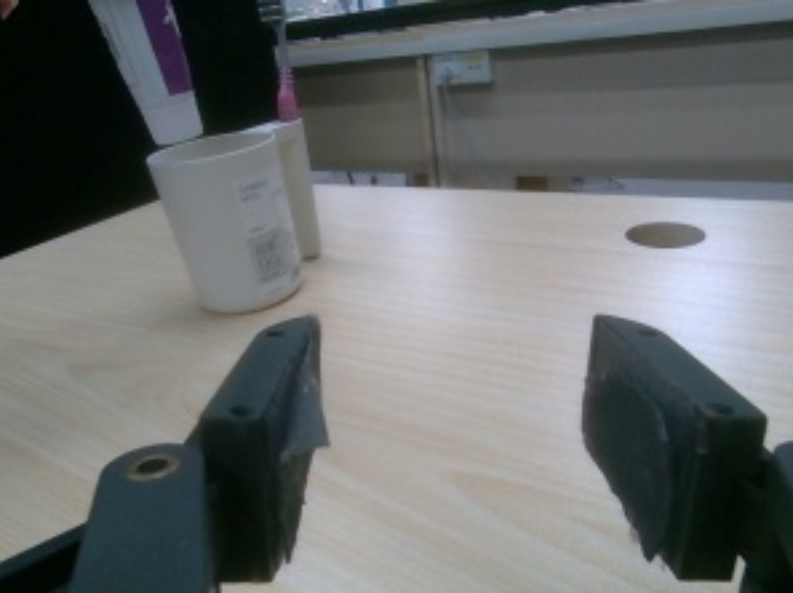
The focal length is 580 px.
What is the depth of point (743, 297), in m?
0.301
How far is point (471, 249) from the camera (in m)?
0.408
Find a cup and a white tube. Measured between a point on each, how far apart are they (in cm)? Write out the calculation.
Cup: pixel (217, 174), depth ~ 31.7 cm
White tube: pixel (156, 81), depth ~ 29.6 cm
Offset in the image plane ~ 5.0 cm
Depth offset = 31.7 - 29.6 = 2.1 cm
Straight-line distance = sqrt(offset in the image plane**2 + depth offset**2) = sqrt(5.0**2 + 2.1**2) = 5.4 cm
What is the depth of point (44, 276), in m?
0.475
